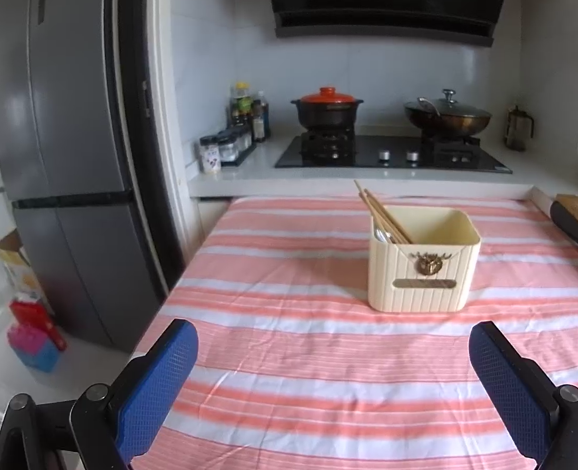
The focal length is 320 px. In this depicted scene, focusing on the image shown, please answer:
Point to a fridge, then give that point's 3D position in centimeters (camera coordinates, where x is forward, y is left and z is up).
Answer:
(67,135), at (86.0, 75.0, 31.9)

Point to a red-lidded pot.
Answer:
(326,107)

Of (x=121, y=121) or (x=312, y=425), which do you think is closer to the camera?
(x=312, y=425)

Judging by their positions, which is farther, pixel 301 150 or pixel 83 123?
pixel 301 150

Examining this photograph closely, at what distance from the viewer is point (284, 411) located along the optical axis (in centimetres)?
34.8

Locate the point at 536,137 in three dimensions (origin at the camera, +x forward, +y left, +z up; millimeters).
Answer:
(984, -982, 398)

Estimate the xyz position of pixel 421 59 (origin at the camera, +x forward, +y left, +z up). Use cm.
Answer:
(113.4, -53.3, 74.0)

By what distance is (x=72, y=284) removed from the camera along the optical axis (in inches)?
47.18

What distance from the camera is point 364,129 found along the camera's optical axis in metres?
1.317

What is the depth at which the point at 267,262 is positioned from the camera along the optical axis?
625mm

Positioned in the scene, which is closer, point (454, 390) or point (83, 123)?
point (454, 390)

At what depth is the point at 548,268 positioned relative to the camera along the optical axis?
0.498m

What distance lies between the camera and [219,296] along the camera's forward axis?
54.2 centimetres

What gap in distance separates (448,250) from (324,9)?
41.20 inches

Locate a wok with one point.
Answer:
[448,118]

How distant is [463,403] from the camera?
1.031ft

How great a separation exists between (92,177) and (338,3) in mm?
1049

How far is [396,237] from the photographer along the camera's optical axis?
502 millimetres

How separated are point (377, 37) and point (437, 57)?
0.881 feet

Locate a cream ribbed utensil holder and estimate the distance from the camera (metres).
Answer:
(420,273), 0.431 metres

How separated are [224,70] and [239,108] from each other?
16.7 centimetres
